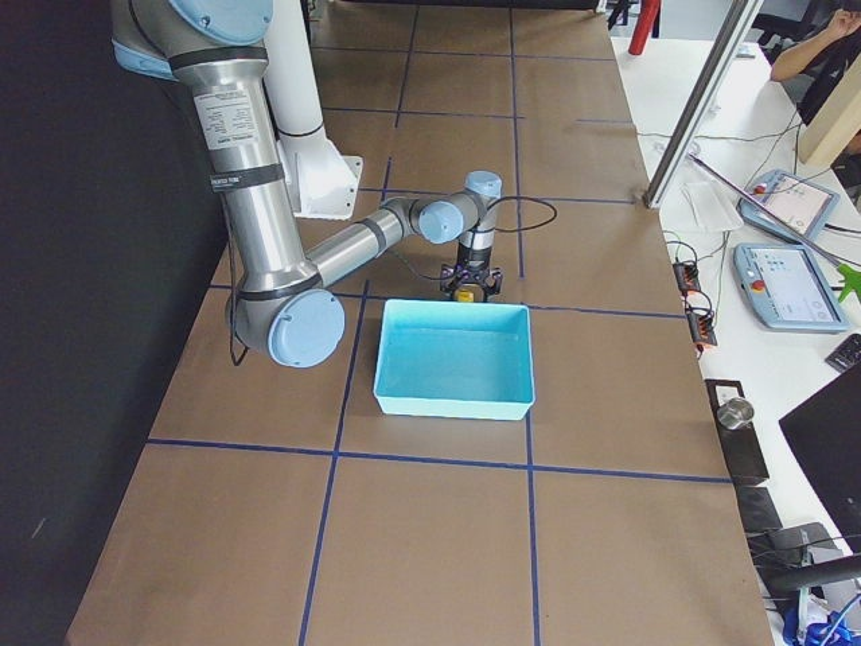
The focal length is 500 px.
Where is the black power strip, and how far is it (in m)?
(702, 334), 1.277 m
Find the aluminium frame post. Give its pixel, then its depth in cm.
(737, 22), 102.1 cm
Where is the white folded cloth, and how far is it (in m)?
(705, 205), 1.589 m
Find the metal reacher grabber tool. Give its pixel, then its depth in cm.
(848, 276), 133.0 cm
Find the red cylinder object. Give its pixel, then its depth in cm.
(645, 20), 201.8 cm
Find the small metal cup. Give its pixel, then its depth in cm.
(733, 413), 108.2 cm
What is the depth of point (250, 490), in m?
0.98
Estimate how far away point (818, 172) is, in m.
1.67
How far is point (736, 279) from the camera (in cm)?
142.2
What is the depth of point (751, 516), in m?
1.02
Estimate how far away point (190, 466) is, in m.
1.01
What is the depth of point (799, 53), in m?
1.89
